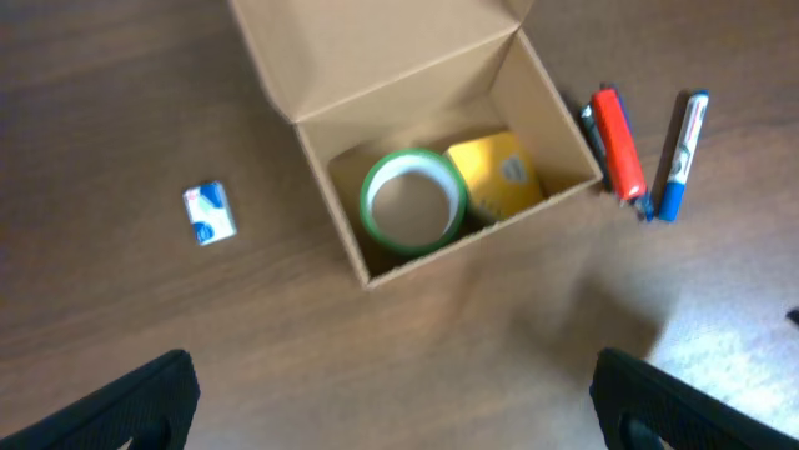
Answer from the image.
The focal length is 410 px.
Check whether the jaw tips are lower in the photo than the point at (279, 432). no
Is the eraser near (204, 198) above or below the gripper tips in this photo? above
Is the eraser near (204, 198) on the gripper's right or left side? left
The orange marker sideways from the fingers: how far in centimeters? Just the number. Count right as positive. 20.5
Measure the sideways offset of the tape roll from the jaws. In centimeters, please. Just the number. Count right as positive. 1.3
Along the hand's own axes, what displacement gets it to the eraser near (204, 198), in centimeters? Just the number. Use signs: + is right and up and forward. [-18.4, -7.1, 28.1]
